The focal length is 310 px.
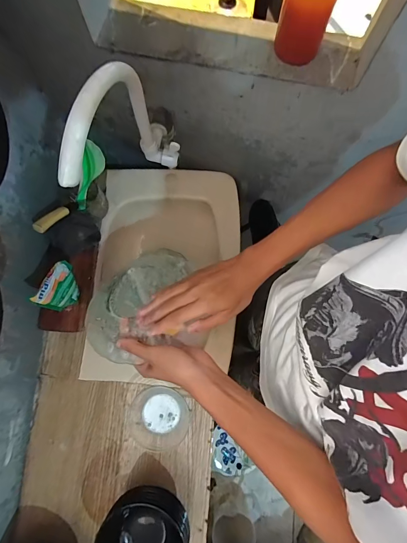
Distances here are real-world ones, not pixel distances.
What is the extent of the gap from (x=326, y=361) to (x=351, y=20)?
1022mm

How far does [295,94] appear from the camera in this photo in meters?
0.489

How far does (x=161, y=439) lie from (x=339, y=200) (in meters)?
0.573

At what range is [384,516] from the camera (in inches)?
10.10

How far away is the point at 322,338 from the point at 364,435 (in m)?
0.103

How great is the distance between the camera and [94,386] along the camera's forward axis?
2.228 feet

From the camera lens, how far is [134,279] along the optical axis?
53.7 cm

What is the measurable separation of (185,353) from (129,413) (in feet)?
1.037

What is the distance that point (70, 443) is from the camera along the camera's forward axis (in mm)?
654

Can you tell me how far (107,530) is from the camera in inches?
21.59

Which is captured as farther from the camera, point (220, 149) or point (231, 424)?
point (220, 149)

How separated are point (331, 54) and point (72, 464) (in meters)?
0.893

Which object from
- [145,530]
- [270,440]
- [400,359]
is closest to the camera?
[400,359]

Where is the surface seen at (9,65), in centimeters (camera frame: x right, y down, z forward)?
(-34.5, -36.7, 55.0)

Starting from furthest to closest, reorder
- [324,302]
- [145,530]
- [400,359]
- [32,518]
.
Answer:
[32,518] → [145,530] → [324,302] → [400,359]

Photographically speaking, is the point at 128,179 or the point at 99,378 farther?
the point at 128,179

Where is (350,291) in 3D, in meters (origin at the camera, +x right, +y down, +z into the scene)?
(0.149, 0.020, 0.313)

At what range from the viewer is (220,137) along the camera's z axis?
0.642 metres

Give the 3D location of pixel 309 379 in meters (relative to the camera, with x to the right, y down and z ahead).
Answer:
(0.132, 0.134, 0.384)

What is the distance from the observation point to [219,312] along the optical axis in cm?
46.1

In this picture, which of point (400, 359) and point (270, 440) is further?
point (270, 440)

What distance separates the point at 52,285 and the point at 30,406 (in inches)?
11.51

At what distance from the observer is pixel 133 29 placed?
0.488 m
